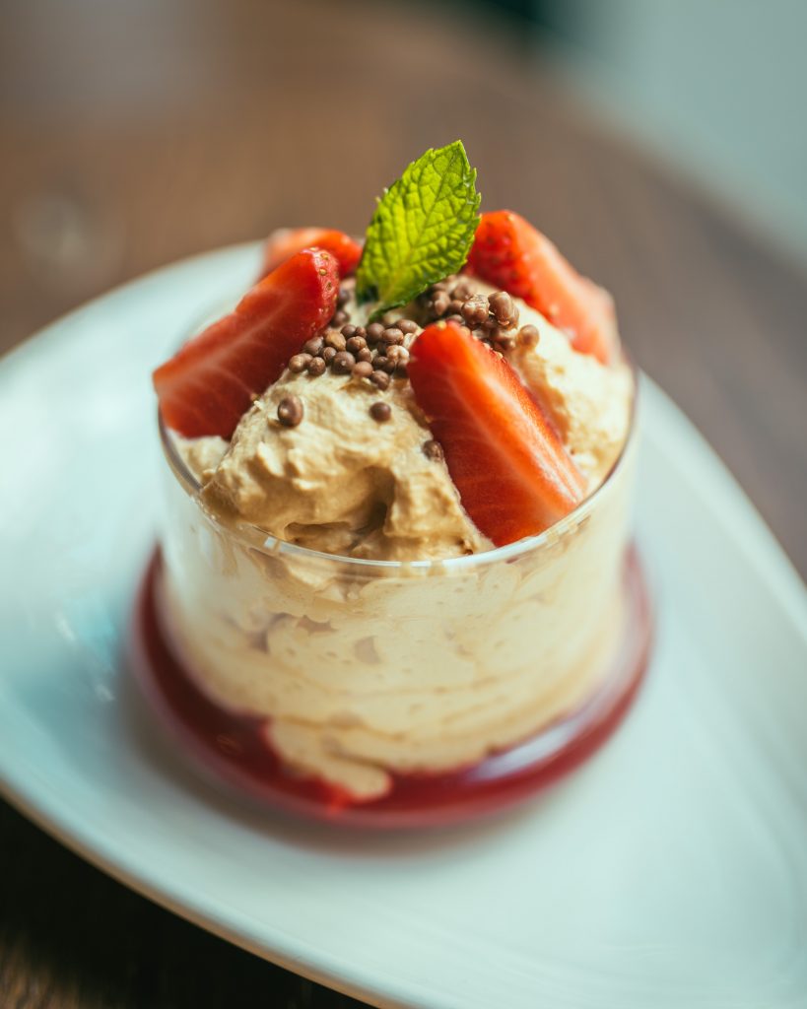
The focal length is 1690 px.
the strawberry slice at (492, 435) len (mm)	34
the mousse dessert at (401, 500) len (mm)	101
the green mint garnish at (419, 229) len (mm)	29
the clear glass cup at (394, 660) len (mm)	80
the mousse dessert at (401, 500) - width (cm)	6.9
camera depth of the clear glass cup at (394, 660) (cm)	25.4
